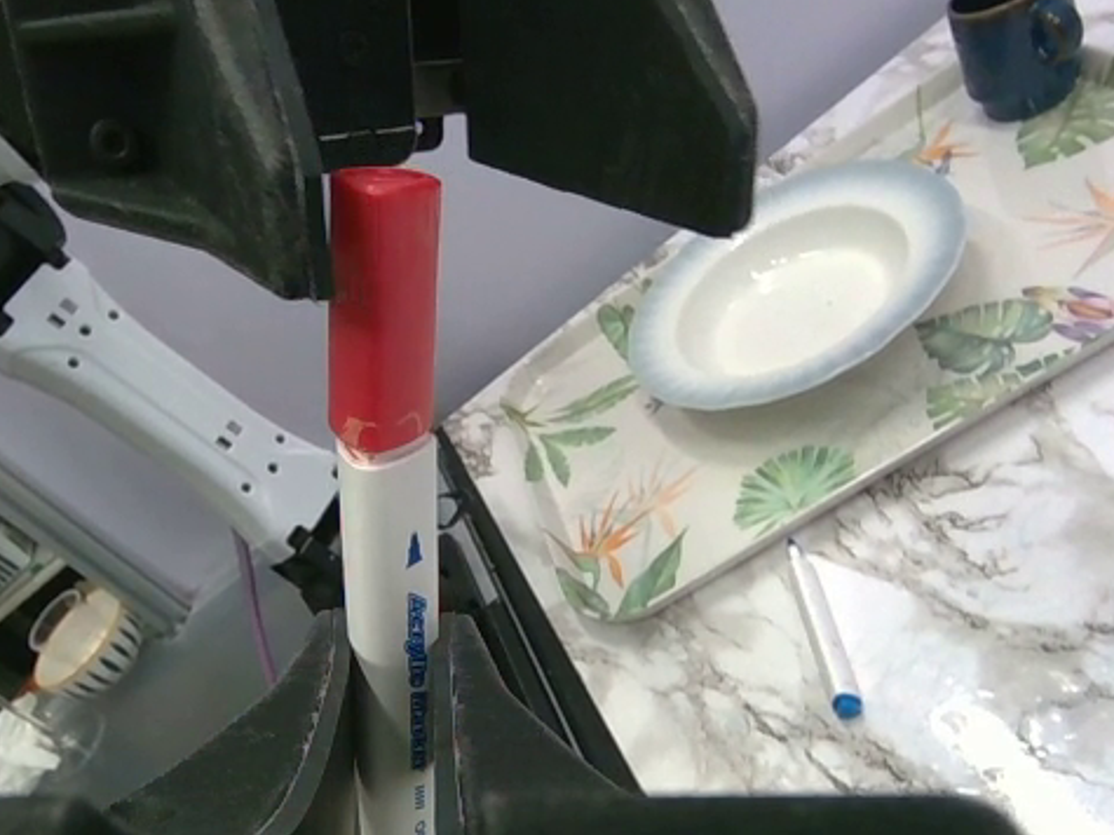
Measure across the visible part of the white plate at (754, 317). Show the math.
True span ≈ 20.6 cm
Edges: (649, 390), (950, 183)
Apparent span = sqrt((950 - 649)^2 + (390 - 183)^2) = 365 px
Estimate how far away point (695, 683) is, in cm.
48.1
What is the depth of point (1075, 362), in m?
0.452
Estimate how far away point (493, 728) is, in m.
0.094
